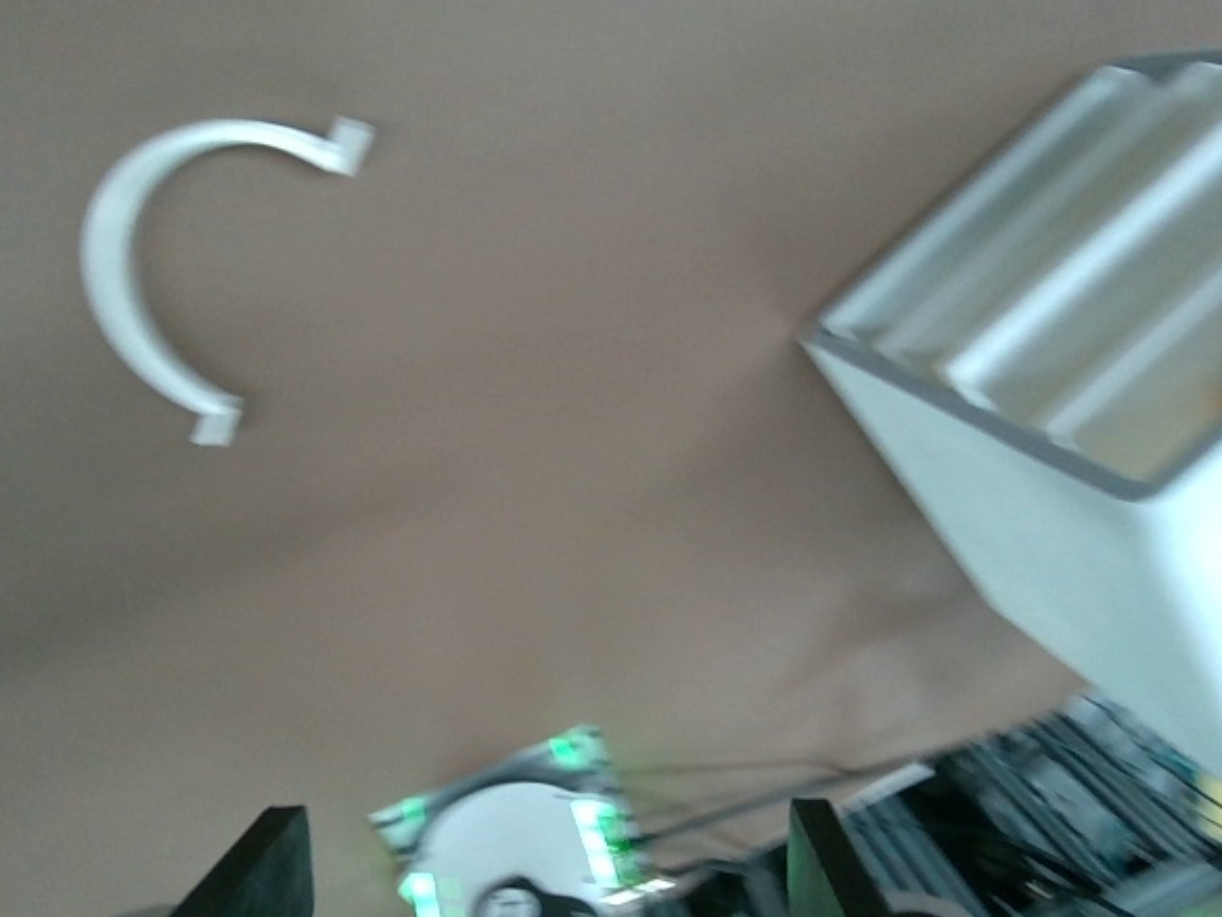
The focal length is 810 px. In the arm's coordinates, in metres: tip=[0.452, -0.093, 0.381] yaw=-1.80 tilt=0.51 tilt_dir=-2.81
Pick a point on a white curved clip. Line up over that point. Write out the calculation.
White curved clip: pixel (134, 176)
Spot straight below the gripper: (400, 316)
Offset right in the image ≈ -0.122 m
Offset up in the image ≈ 0.086 m
Image right, in the arm's axes = (cos(yaw), sin(yaw)) = (cos(-1.80), sin(-1.80)) = (-0.227, -0.974)
Image up, in the arm's axes = (-sin(yaw), cos(yaw)) = (0.974, -0.227)
Move = offset right * image right + offset up * image up = -0.122 * (-0.227, -0.974) + 0.086 * (0.974, -0.227) = (0.111, 0.099) m
New position = tip + move = (0.452, -0.093) + (0.111, 0.099) = (0.563, 0.006) m
Length of the move = sqrt(0.111^2 + 0.099^2) = 0.149 m
Lined up to begin with (within 0.02 m)? 0.149 >= 0.02, so no
